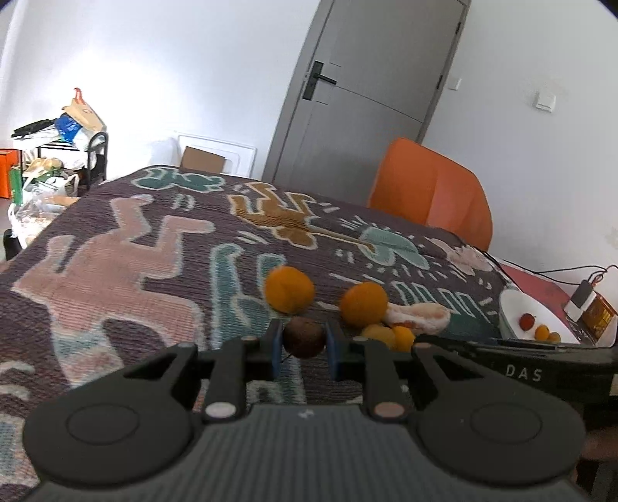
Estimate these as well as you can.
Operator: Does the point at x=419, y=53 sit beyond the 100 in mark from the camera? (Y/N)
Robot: N
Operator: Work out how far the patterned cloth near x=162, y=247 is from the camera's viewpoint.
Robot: ~9.3 in
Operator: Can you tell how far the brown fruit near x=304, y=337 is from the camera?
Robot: ~5.2 in
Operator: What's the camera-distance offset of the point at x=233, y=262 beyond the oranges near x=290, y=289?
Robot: ~1.7 in
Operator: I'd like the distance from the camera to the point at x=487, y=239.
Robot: ~30.8 in
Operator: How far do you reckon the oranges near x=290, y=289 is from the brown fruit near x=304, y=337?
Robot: ~3.1 in
